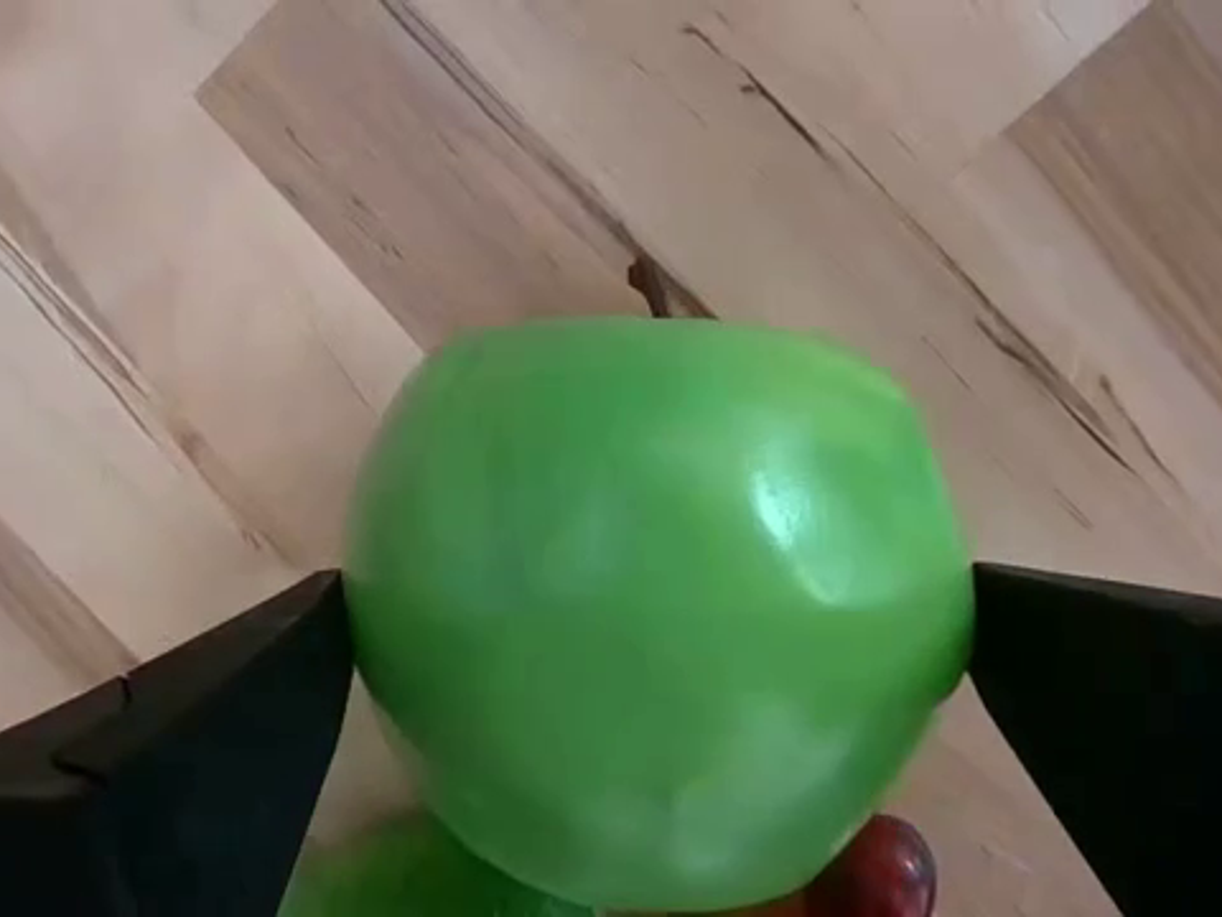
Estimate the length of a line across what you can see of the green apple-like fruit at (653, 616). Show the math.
Real size ≈ 7.2 cm
Endpoints: (350, 616), (973, 616)
Apparent size = 973 − 350 = 623 px
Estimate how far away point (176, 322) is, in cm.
15.6
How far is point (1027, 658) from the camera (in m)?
0.091
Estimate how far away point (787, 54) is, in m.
0.139
